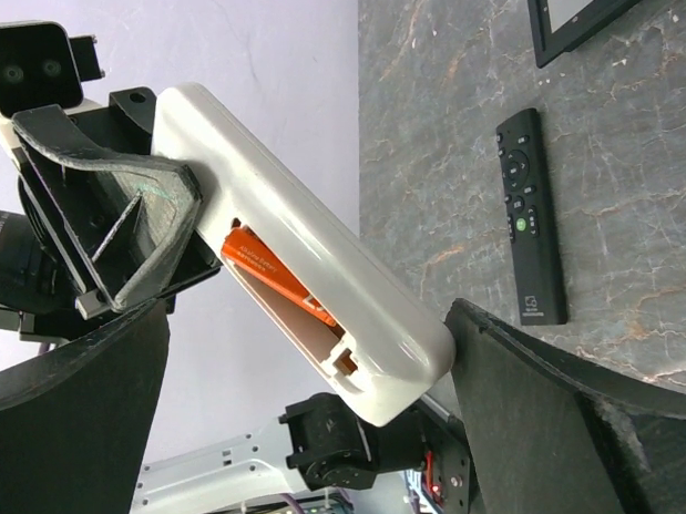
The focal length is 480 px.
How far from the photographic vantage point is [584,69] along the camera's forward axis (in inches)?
12.04

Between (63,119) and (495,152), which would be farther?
(495,152)

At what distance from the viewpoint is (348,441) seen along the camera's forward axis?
18.11 inches

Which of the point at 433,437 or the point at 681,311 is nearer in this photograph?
the point at 681,311

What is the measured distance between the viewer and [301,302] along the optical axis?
0.15 metres

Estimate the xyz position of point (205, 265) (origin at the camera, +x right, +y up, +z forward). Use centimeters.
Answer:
(-6.4, -0.4, 22.0)

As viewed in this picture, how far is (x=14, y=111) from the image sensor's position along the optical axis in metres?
0.23

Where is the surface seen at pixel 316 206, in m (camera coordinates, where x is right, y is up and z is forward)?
(-0.008, 0.015, 0.146)

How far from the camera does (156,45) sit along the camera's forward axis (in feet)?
2.23

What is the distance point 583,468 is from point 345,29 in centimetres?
78.4

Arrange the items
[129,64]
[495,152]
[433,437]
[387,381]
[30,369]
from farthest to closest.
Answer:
[129,64] > [433,437] > [495,152] > [387,381] > [30,369]

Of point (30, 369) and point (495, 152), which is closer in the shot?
point (30, 369)

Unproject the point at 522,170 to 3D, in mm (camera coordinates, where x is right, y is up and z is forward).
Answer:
(126, 61, 345)

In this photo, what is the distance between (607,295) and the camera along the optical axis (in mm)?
296

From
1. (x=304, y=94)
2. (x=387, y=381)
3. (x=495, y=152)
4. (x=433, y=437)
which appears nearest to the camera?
(x=387, y=381)

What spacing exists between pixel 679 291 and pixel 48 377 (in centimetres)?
28.3

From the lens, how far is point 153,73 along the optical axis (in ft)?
2.24

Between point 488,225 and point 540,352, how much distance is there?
12.68 inches

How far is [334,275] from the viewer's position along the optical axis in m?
0.14

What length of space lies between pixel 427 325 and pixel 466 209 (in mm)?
328

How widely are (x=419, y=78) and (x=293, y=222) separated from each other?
0.43 metres

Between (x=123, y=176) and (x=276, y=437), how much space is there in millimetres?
364

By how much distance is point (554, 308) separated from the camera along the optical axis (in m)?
0.32
